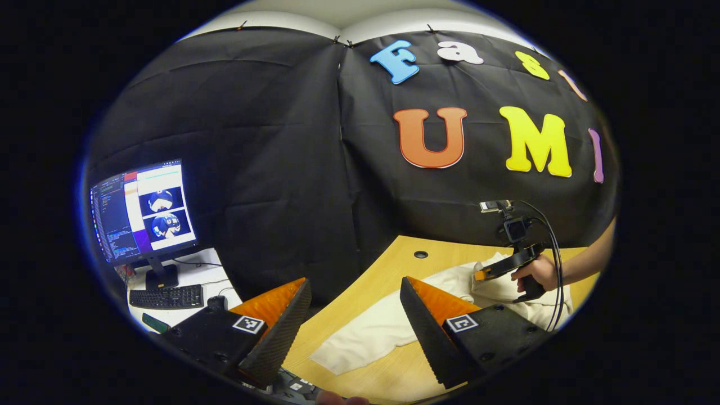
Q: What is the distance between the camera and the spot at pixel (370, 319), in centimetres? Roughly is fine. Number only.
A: 31
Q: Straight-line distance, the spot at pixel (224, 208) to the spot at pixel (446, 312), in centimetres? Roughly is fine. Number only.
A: 74
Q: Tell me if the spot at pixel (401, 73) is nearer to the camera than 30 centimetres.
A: no
